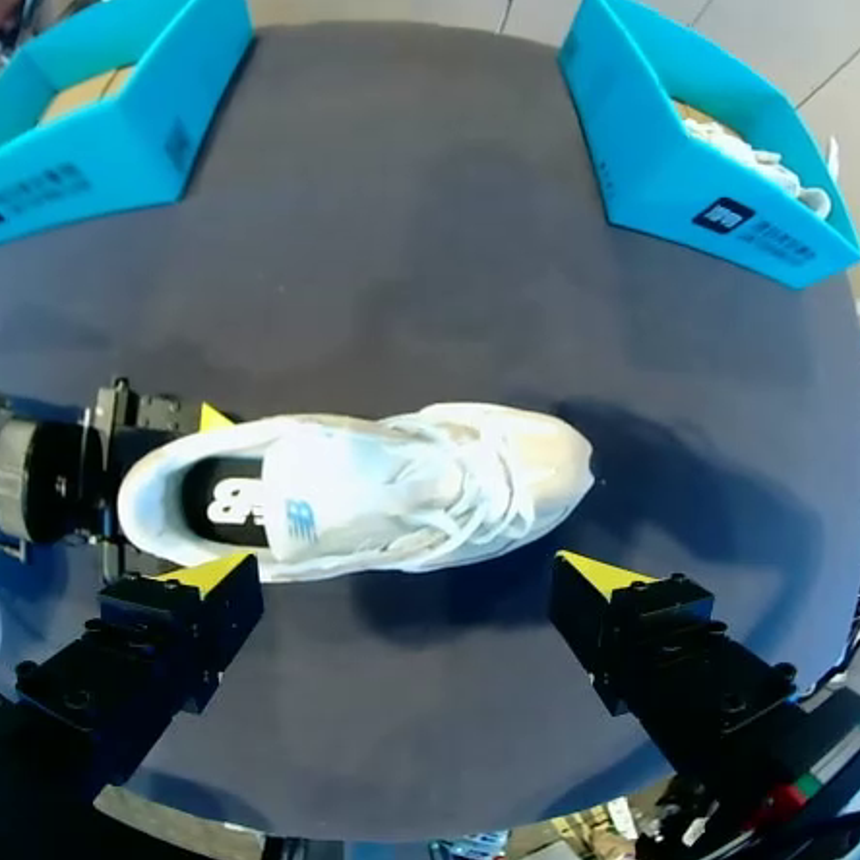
Seen from the camera, does reaching the blue logo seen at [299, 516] from its left put the hand between the white sneaker and the blue logo? no
To centre the blue logo in view, should the wrist camera pan left or right? left
Starting at the white sneaker in the picture, which horizontal direction leads toward the black insole, right or left? left
Would taping a card over the right half of the image leave the black insole mostly uncovered? yes
